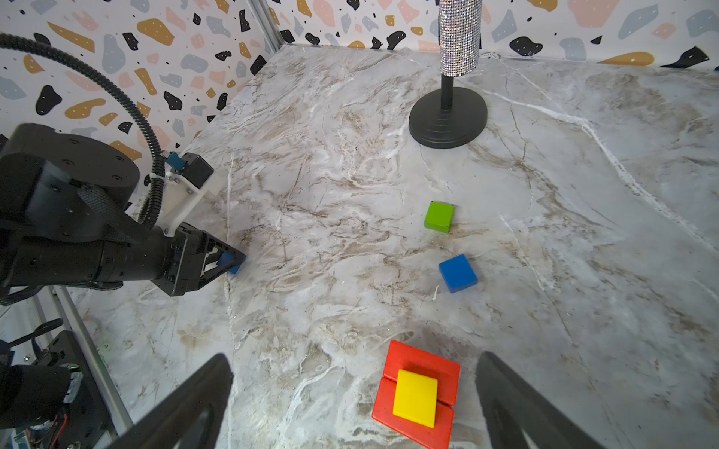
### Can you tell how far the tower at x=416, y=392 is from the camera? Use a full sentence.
In this image, the depth of the tower at x=416, y=392 is roughly 19.3 centimeters.

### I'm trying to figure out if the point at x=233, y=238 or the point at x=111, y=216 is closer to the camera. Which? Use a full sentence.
Of the point at x=233, y=238 and the point at x=111, y=216, nearest the camera position is the point at x=111, y=216.

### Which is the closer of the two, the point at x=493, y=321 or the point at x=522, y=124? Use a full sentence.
Out of the point at x=493, y=321 and the point at x=522, y=124, closest to the camera is the point at x=493, y=321.

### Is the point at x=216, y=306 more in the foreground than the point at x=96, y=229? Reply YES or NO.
NO

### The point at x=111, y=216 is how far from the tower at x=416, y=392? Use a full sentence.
The real-world distance between the tower at x=416, y=392 and the point at x=111, y=216 is approximately 27.3 centimeters.

